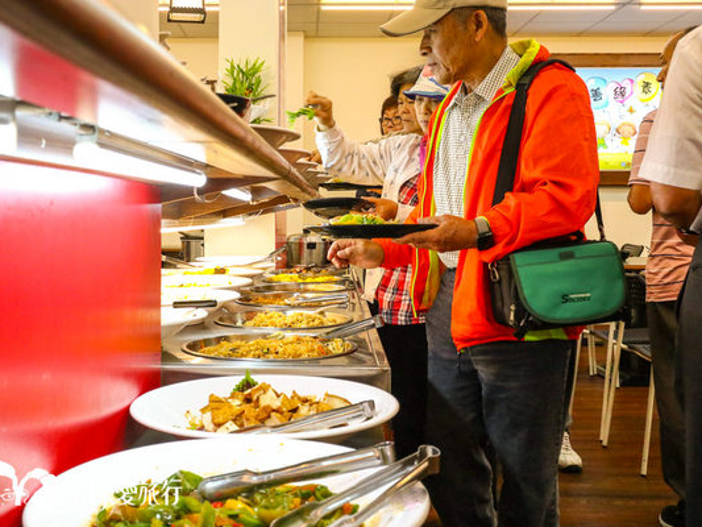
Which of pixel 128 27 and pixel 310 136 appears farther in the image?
pixel 310 136

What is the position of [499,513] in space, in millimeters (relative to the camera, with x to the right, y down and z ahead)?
(448, 752, 1948)

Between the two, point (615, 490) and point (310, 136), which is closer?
point (615, 490)

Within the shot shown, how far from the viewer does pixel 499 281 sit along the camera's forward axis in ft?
5.97

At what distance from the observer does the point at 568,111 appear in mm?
1784

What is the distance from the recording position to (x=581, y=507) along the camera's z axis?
344 cm

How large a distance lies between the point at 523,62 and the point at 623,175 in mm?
7205

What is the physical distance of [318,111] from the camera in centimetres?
325

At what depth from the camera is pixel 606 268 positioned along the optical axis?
71.4 inches

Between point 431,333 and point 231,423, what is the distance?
1112 millimetres

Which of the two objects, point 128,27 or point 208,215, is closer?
point 128,27

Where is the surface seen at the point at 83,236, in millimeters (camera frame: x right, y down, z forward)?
(-455, -46, 1081)

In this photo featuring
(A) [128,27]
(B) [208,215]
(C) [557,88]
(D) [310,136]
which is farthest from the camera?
(D) [310,136]

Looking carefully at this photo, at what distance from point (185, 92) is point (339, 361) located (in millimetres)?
1431

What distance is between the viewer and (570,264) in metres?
1.79

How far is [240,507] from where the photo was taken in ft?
3.02

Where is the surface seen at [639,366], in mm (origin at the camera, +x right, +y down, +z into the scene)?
(2916, 1046, 6573)

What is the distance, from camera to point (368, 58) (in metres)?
8.79

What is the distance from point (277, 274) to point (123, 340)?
2.79 m

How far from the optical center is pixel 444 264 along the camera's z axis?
223 centimetres

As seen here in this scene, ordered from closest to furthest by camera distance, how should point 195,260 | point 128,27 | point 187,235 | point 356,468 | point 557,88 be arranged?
point 128,27 < point 356,468 < point 557,88 < point 195,260 < point 187,235

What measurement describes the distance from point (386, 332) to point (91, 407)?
95.2 inches

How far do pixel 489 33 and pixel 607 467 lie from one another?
3.09 m
